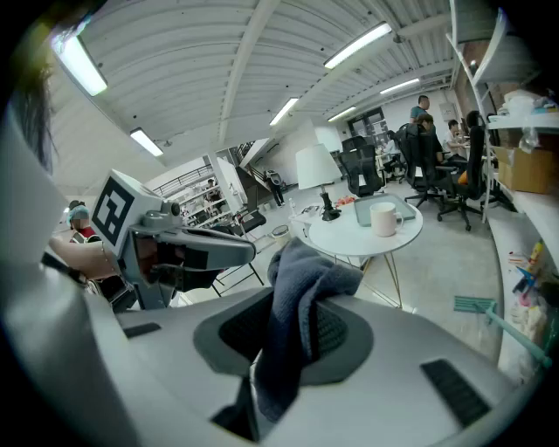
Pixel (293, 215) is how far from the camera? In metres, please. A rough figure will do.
Around 1.6 m.

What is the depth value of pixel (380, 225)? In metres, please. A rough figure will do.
0.4 m, roughly.

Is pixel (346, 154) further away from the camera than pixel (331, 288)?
Yes

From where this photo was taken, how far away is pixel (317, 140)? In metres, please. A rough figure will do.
Roughly 4.1 m.

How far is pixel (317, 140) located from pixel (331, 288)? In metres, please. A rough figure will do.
5.1 m or so.

